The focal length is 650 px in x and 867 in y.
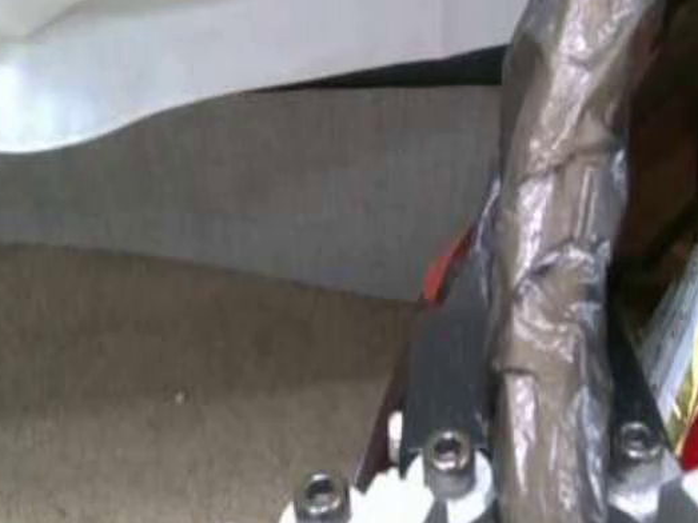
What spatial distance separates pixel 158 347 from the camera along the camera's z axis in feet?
1.758

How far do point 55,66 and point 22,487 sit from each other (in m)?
0.304

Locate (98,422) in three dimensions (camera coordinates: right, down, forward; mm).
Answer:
(-182, 90, 512)

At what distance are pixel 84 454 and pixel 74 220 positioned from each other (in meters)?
0.134

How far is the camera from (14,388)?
51.8cm

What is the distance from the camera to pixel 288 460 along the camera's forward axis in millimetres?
505

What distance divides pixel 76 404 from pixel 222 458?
11.1cm

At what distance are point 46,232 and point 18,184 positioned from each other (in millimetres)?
38

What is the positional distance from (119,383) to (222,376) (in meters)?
0.075

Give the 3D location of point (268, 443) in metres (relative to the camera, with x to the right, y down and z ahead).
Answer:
(-0.059, 0.104, 0.510)

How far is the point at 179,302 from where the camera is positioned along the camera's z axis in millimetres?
551

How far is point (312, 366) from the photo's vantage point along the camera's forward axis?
536 mm

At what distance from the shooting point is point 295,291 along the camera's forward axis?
559 mm

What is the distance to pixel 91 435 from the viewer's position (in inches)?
19.98

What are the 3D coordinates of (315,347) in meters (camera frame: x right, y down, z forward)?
(-0.025, 0.053, 0.543)

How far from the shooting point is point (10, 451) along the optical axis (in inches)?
19.73

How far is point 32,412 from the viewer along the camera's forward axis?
0.512 meters

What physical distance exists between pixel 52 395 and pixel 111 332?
0.171 ft
